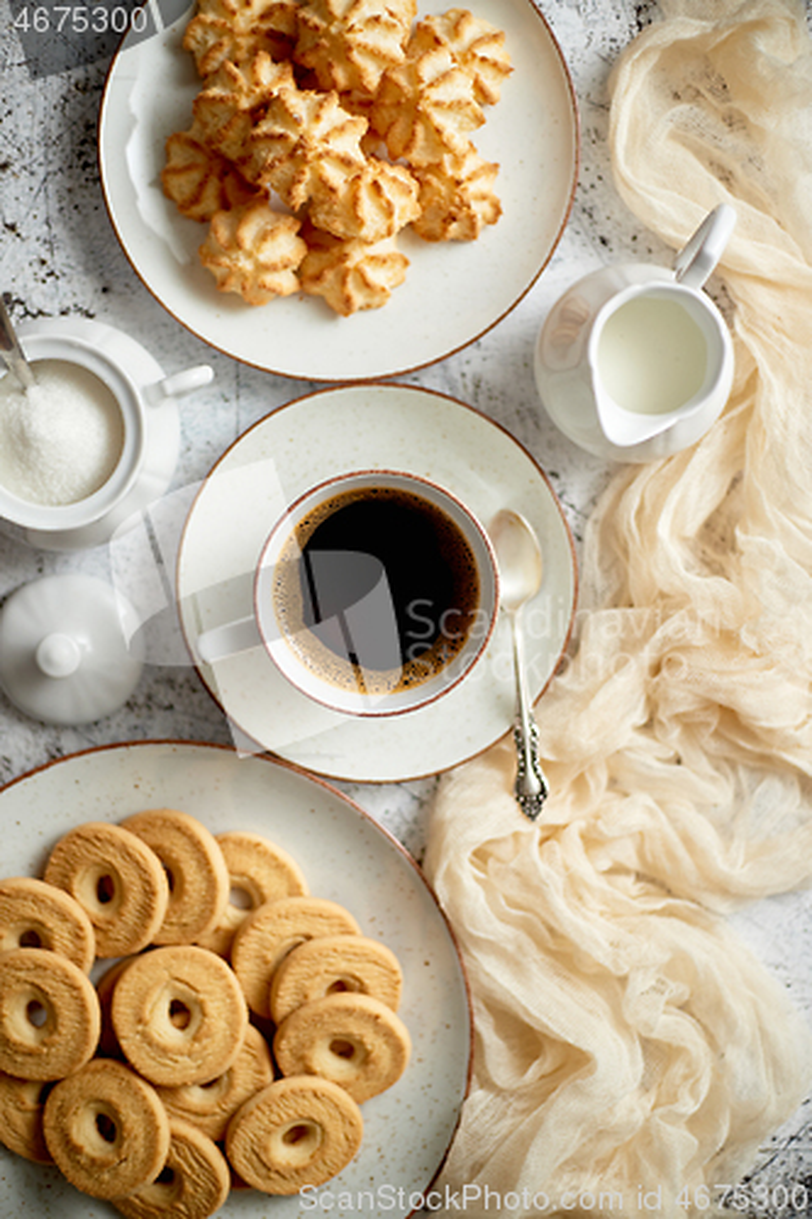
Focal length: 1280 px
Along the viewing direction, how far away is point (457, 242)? 49.0 centimeters.
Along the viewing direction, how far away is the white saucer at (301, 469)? 48.8 centimeters.
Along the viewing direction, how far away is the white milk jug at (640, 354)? 47.9 centimeters.
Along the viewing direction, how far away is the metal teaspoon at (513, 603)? 48.8 centimeters.
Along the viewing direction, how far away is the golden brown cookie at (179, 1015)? 49.6 centimeters.
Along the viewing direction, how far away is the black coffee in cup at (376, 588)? 48.4 centimeters.
